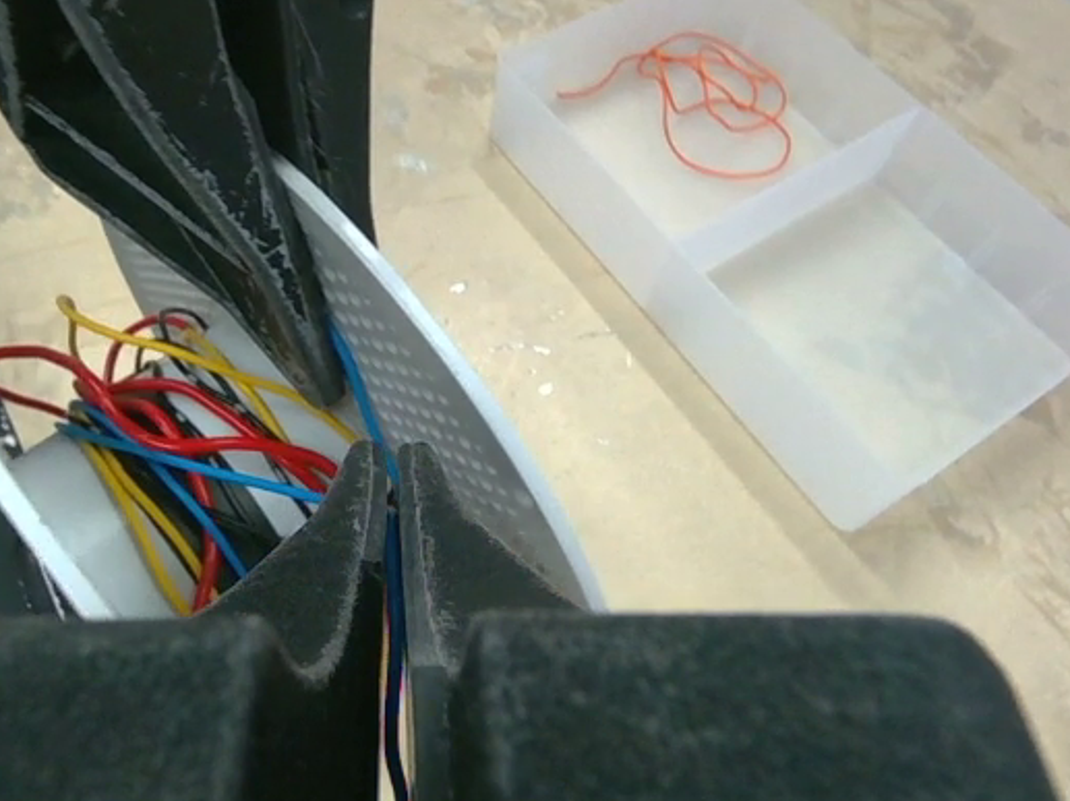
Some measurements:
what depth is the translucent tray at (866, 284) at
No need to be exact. 47 cm
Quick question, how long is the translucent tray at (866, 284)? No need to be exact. 30 cm
